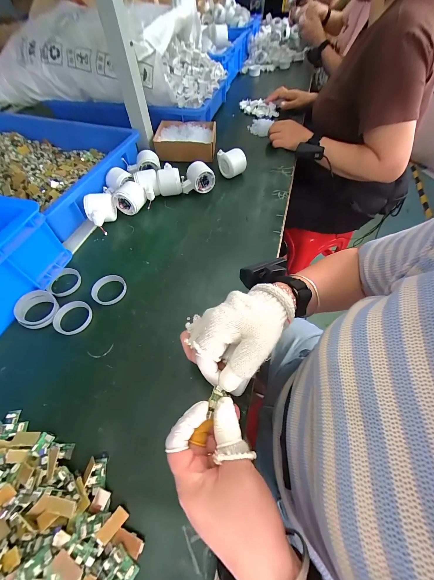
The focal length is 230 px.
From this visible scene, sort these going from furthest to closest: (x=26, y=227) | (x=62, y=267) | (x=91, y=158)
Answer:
(x=91, y=158) → (x=62, y=267) → (x=26, y=227)

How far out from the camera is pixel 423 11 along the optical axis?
47.1cm

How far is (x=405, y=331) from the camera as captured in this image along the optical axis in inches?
7.46

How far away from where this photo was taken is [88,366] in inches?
13.61

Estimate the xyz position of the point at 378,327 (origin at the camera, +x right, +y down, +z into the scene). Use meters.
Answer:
(0.147, 0.034, 0.206)

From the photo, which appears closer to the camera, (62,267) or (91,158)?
(62,267)

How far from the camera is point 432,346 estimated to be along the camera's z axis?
0.173 meters

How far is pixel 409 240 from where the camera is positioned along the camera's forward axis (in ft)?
0.833

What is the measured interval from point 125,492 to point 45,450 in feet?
0.375

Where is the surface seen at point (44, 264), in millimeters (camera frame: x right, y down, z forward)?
(-322, -47, 422)

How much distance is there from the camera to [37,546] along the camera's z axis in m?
0.237

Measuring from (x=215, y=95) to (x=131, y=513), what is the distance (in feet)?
3.461

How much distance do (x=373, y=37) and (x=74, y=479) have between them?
3.215ft

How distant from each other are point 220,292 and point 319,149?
510 mm

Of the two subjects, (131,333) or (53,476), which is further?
(131,333)

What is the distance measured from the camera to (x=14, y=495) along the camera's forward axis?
0.259 m

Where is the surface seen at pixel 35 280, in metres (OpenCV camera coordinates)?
(-0.323, -0.017, 0.402)

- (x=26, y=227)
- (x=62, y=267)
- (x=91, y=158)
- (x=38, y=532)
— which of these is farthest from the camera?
(x=91, y=158)

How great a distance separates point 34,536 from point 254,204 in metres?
0.624

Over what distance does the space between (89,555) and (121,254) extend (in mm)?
428

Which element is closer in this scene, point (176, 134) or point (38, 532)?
point (38, 532)

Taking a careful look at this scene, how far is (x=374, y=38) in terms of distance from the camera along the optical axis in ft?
1.669

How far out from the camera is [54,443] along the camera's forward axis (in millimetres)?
284
